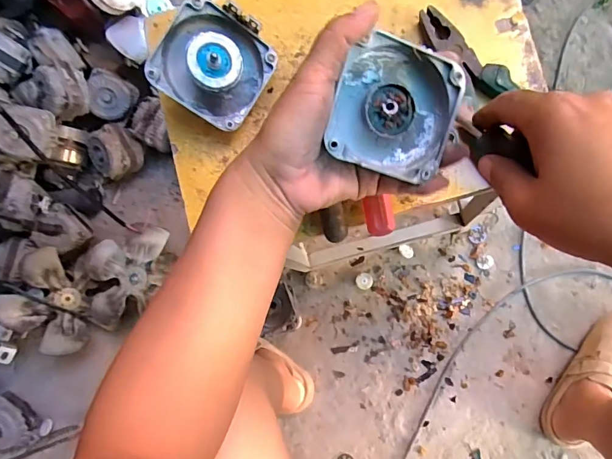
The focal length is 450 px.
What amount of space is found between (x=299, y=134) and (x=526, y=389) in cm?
65.1

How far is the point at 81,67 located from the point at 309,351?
661 mm

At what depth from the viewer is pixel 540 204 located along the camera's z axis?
205 millimetres

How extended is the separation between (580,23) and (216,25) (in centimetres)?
73.8

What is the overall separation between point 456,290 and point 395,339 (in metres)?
0.140

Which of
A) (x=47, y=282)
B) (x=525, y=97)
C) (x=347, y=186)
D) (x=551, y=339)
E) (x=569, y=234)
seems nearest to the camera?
(x=569, y=234)

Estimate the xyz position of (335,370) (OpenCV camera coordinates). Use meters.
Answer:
(0.056, 0.252, 0.778)

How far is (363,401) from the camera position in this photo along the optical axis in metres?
0.755

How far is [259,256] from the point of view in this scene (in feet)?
0.966

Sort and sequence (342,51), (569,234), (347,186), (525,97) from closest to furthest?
(569,234)
(525,97)
(342,51)
(347,186)

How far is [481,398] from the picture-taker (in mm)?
708

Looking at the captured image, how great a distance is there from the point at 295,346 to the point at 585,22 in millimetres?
810

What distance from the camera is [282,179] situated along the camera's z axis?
0.289 metres

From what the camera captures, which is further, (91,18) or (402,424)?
(91,18)

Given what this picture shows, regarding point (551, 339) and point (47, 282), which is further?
point (47, 282)

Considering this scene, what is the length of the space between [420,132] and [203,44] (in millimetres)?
182

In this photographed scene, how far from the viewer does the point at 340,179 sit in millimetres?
312

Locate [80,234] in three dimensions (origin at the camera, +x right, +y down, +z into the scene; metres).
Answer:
(-0.393, 0.014, 0.874)

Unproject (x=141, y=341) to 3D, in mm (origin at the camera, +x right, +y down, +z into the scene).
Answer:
(-99, 70, 292)

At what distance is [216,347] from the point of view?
0.290 metres

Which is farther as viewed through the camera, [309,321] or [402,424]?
[309,321]

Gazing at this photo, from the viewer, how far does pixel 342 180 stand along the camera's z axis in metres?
0.313

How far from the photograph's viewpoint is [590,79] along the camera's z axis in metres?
0.771
